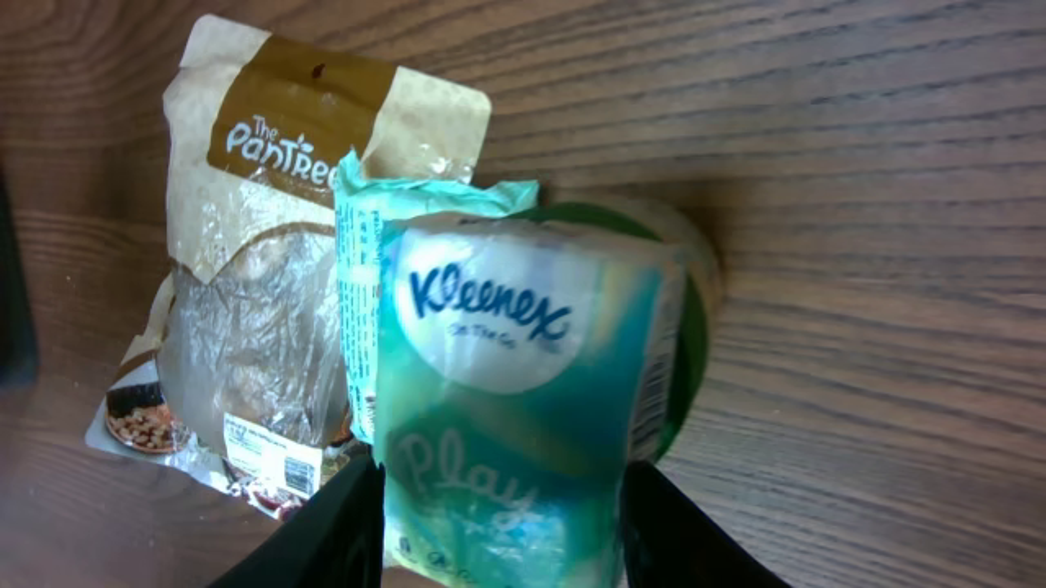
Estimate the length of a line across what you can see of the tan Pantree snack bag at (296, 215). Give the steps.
Real size ≈ 19.9 cm
Endpoints: (230, 462), (340, 54)
Size in pixels = sqrt((340 - 230)^2 + (462 - 54)^2) = 423 px
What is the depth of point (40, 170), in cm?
33.2
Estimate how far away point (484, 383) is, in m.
0.09
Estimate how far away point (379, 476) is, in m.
0.09
